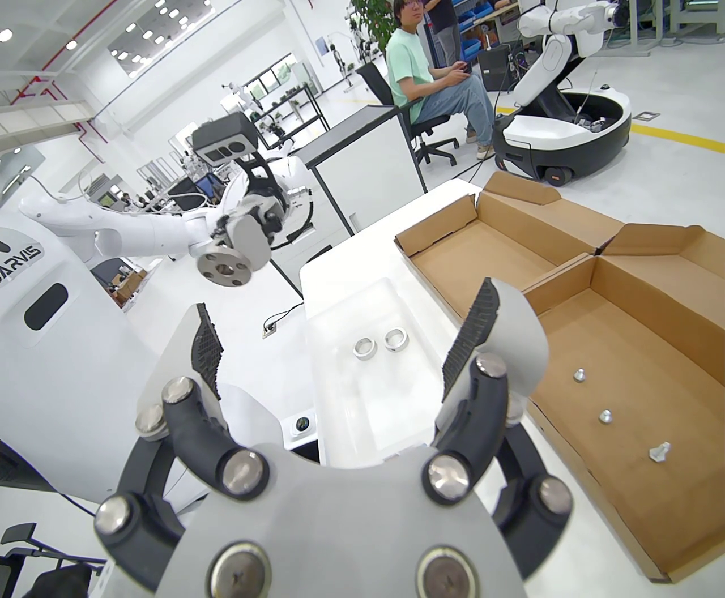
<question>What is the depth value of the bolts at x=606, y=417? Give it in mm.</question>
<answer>300 millimetres</answer>
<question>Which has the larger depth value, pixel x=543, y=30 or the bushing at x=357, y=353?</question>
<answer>pixel x=543, y=30</answer>
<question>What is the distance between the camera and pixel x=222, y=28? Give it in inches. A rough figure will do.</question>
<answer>174 inches</answer>
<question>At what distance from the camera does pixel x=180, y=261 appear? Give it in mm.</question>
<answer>4452 millimetres</answer>
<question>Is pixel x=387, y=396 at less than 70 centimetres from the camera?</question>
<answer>yes</answer>
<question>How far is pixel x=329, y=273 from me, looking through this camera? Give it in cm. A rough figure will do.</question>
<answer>84 centimetres</answer>
